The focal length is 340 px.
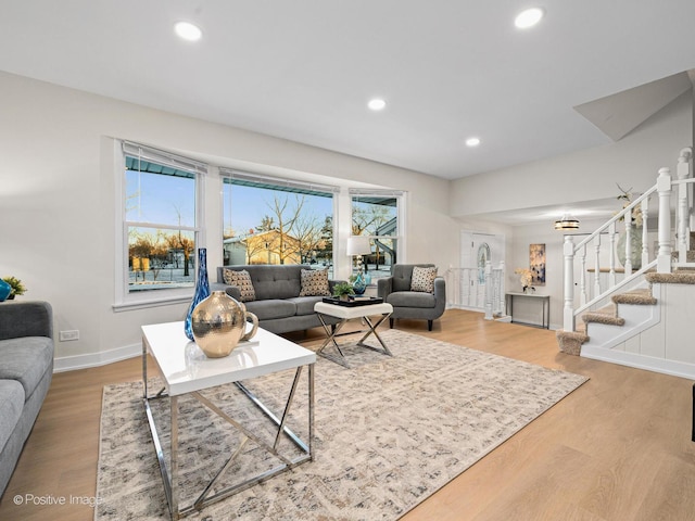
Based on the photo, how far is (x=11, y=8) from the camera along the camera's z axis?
2064 mm

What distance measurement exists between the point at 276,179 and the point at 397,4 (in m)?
3.08

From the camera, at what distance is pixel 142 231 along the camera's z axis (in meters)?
3.64

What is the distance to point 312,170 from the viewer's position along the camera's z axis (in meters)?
4.69

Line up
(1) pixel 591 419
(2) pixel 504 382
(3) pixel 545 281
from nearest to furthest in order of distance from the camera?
(1) pixel 591 419, (2) pixel 504 382, (3) pixel 545 281

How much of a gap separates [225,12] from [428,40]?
1.36 metres

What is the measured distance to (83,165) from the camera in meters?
3.07

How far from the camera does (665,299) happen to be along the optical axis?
2.96 metres

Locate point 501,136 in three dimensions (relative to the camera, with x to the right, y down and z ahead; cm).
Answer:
(193, -157, 423)

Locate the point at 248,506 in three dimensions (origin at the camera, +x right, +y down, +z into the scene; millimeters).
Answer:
(-401, 993, 1358)

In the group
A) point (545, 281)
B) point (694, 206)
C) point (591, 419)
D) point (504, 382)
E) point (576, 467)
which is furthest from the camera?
point (545, 281)

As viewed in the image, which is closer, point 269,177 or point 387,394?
point 387,394

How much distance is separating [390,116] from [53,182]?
3246 mm

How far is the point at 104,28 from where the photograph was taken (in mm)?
2232

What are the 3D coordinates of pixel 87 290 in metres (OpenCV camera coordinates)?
(-2.38, 0.27, 3.08)

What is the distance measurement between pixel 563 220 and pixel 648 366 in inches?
130

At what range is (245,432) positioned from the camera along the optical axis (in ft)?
4.87

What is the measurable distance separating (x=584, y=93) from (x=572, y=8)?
1.37 metres

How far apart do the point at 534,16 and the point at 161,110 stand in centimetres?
338

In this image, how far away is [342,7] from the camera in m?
2.04

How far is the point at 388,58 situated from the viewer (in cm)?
259

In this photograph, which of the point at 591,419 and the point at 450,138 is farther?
the point at 450,138

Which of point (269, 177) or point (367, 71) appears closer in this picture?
point (367, 71)
